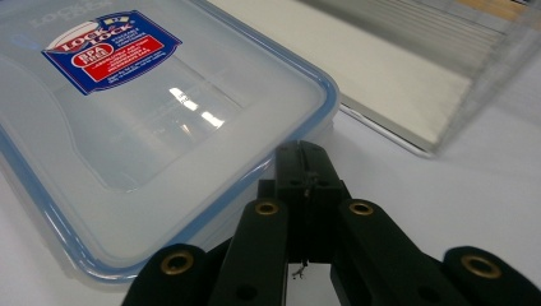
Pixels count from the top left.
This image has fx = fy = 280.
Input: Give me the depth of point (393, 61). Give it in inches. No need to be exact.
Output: 9 in
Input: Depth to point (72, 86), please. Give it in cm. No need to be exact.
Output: 21 cm
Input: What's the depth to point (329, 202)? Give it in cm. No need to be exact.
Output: 8 cm
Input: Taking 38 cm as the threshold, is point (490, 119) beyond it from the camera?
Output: No
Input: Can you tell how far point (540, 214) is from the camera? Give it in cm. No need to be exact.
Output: 17 cm
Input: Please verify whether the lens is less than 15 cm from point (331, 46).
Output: No
